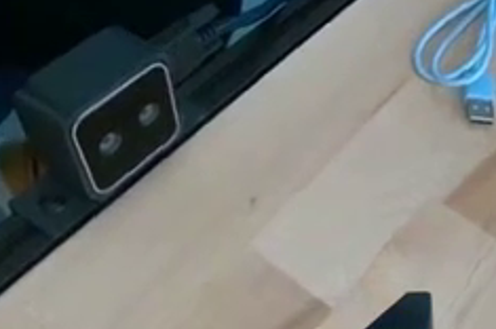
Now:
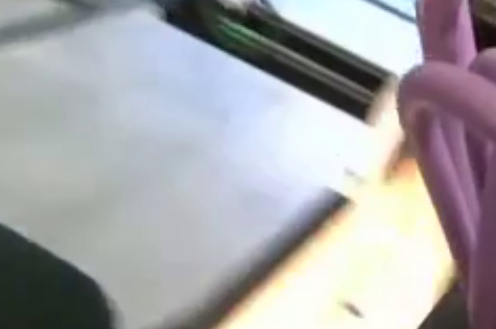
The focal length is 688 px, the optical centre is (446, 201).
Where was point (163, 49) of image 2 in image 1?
out of view
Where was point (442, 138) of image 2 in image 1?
moved
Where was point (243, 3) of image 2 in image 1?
out of view
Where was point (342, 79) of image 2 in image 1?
out of view
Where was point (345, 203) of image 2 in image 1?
out of view
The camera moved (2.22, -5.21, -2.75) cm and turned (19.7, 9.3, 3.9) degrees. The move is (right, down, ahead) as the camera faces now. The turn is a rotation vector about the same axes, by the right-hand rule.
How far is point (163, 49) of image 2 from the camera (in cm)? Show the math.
Match in image 1: out of view, so can't triangulate
Estimated depth ≈ 220.0 cm
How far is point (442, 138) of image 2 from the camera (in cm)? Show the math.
Match in image 1: it moved, so can't triangulate
Estimated depth ≈ 7.8 cm
